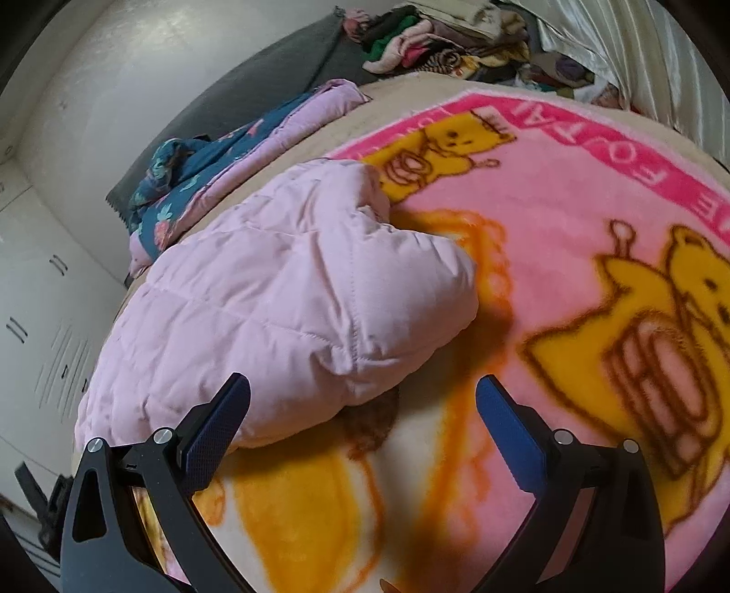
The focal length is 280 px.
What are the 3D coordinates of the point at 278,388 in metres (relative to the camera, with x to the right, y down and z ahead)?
(-0.041, 0.043, 0.125)

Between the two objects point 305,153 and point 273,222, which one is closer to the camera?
point 273,222

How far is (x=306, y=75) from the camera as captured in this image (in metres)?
1.321

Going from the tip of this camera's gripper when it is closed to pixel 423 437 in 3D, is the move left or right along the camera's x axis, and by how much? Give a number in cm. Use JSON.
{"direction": "right", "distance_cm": 3.3}

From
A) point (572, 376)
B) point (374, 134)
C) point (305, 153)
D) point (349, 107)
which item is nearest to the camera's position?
point (572, 376)

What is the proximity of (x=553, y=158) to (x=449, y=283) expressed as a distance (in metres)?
0.237

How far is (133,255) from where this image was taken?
1.187 m

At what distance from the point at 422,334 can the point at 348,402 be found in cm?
5.5

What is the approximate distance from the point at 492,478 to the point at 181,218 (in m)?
1.300

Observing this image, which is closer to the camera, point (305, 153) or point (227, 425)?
point (227, 425)

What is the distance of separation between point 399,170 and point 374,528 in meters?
0.387

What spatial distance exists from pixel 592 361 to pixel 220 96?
2101 mm

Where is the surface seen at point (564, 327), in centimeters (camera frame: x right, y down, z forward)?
(11.7, 1.6, 13.2)

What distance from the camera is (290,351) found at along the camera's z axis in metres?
0.125

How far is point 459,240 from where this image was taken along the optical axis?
219mm

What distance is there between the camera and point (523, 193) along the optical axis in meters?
0.211

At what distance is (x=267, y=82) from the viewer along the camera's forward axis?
1308 millimetres

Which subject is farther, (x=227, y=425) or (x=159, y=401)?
(x=159, y=401)

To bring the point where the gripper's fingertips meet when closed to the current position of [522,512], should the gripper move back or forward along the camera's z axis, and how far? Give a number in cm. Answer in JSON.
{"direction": "back", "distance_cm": 4.1}

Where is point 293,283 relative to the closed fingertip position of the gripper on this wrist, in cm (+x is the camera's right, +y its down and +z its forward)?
(-3.8, -4.5, 1.5)

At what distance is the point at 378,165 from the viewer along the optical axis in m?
0.373

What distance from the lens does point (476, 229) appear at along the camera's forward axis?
0.707 ft

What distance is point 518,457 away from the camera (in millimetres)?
69

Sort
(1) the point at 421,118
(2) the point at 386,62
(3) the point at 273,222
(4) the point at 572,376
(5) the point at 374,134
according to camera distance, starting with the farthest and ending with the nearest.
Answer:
(2) the point at 386,62 → (5) the point at 374,134 → (1) the point at 421,118 → (3) the point at 273,222 → (4) the point at 572,376

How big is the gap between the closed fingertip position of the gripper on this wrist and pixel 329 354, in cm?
2.1

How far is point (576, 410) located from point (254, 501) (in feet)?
0.711

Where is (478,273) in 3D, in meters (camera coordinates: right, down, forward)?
(0.083, -0.018, 0.189)
